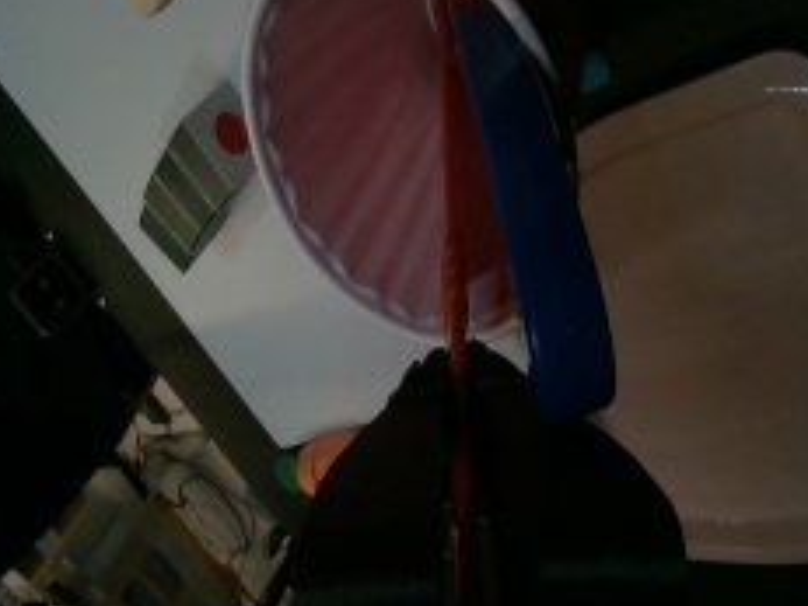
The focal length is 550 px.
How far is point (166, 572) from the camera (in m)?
2.762
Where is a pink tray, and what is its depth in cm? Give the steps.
Position in the image: (732, 250)
Edges: (712, 73), (759, 561)
Size in the image = √((759 − 712)² + (561 − 73)²) = 490 px
Physical size ≈ 21.9 cm
Depth = focal length × physical size / size in the image = 550 × 21.9 / 490 = 24.6 cm
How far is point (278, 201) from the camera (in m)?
0.186
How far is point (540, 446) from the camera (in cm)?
9.1
